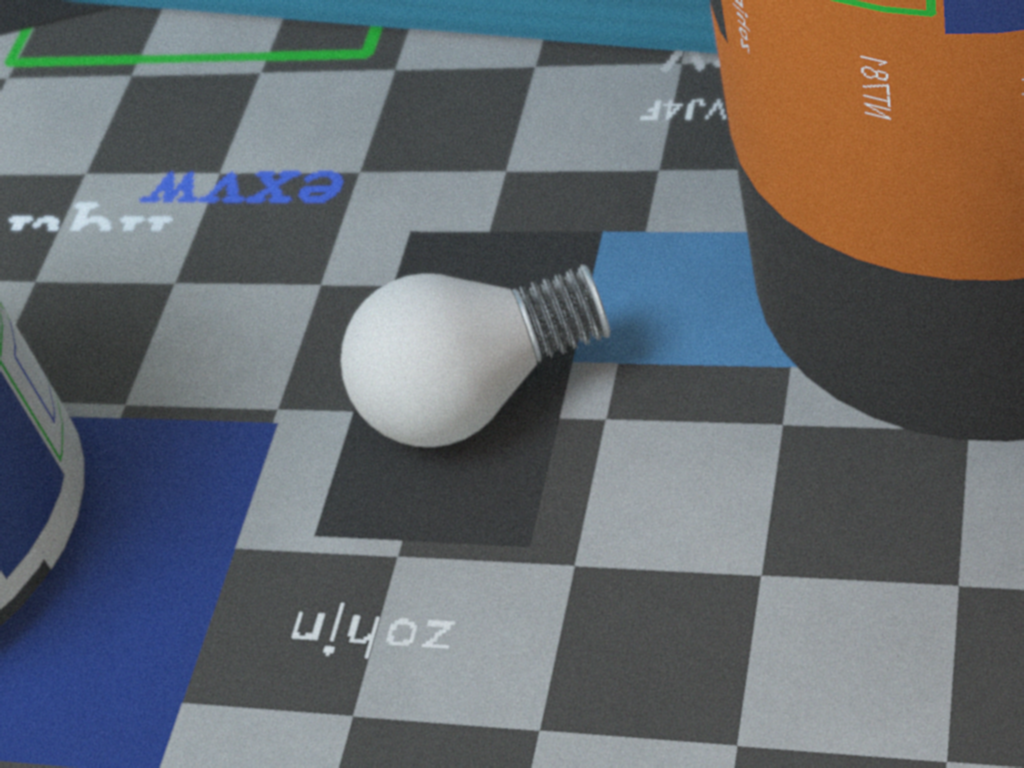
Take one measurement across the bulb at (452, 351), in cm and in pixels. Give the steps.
Physical span ≈ 4.7 cm
Edge pixels: (346, 387), (601, 302)
Apparent span = √((601 − 346)² + (387 − 302)²) = 269 px
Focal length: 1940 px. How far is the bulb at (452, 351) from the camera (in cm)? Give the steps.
Depth = focal length × physical span / apparent span = 1940 × 4.7 / 269 = 33.9 cm
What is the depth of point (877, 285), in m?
0.306
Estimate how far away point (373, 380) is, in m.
0.330
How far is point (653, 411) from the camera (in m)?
0.344
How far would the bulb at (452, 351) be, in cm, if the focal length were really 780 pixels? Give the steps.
Depth = focal length × physical span / apparent span = 780 × 4.7 / 269 = 13.6 cm
